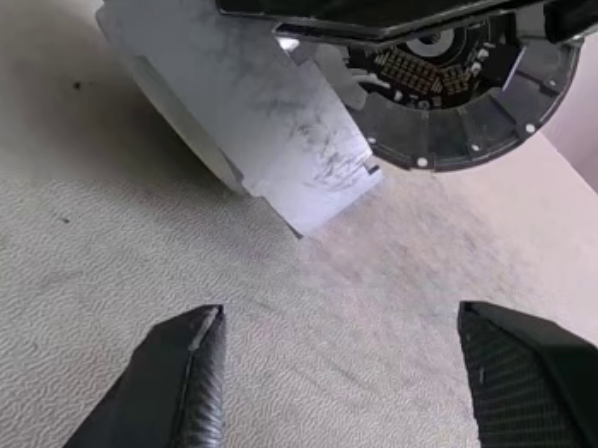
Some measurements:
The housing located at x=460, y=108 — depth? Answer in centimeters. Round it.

about 20 cm

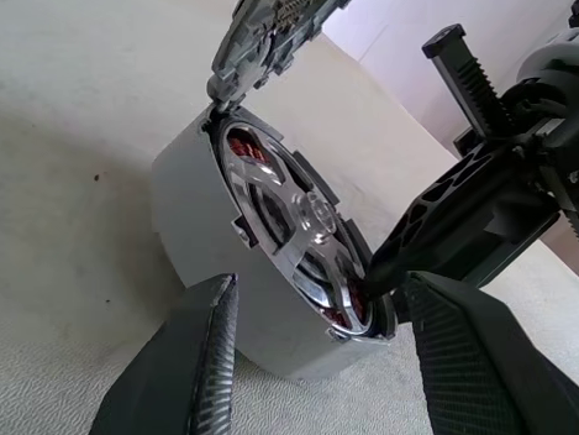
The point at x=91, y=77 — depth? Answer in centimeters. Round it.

about 22 cm

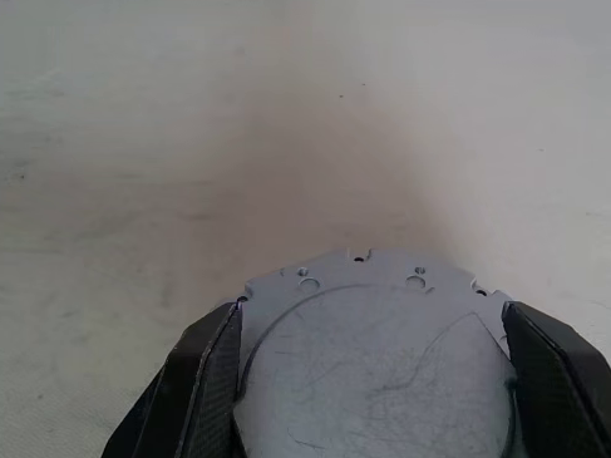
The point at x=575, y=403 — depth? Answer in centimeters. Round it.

about 7 cm

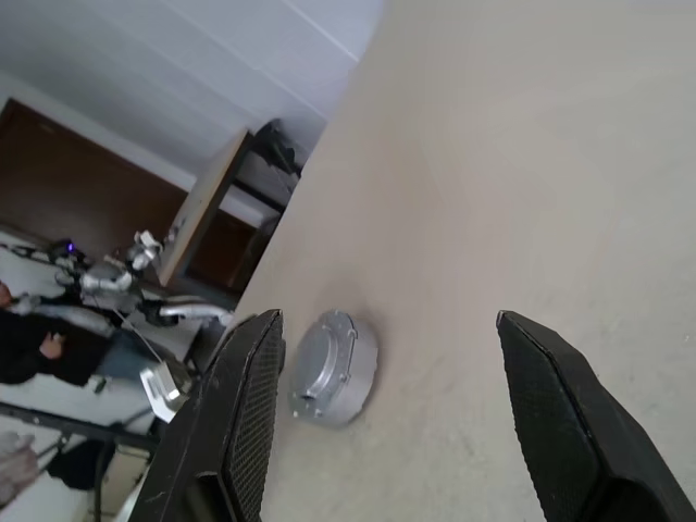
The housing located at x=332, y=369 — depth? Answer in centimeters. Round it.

about 31 cm

